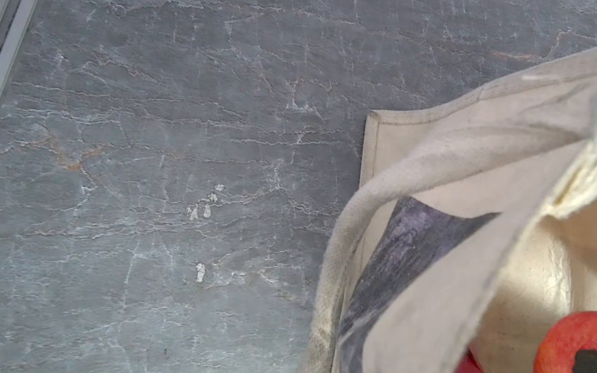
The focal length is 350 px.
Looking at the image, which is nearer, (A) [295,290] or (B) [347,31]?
(A) [295,290]

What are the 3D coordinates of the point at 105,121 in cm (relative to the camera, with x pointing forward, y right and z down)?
(33.2, -15.0, -4.8)

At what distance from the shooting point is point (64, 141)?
0.328 metres

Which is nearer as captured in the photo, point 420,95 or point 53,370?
point 53,370

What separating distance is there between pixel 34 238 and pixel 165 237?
8.8 centimetres

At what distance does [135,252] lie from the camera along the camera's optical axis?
316mm

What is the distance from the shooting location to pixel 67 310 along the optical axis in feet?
1.012

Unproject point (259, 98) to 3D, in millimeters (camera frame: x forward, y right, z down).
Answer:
(340, -31, -75)

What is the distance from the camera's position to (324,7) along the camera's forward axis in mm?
359

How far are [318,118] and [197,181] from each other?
0.389 ft

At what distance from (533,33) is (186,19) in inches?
14.75

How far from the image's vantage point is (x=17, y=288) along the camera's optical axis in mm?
310

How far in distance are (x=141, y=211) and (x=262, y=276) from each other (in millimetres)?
108

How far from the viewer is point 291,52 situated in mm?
349

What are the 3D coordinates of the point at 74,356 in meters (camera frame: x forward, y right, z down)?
(0.303, -0.161, 0.120)

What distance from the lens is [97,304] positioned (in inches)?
12.19

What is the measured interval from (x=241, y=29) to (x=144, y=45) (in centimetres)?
8.1

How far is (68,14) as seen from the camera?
34.5 cm

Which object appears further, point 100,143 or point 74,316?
point 100,143

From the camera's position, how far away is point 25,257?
0.314 m

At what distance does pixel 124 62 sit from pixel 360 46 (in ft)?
0.681
